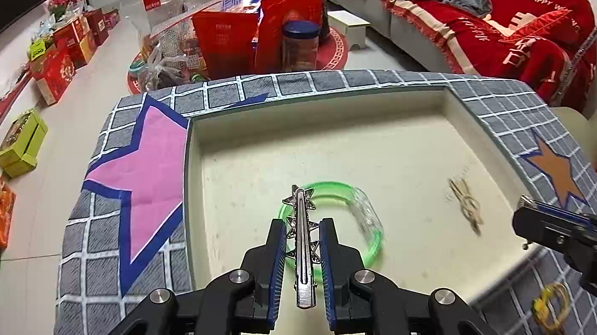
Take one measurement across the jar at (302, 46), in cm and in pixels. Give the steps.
Actual size ≈ 8.7 cm
Opposite edges: (282, 46), (318, 46)
Size in the image = 318 − 282 = 36 px
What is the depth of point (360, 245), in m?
0.18
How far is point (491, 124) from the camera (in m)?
0.29
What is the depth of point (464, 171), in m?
0.23
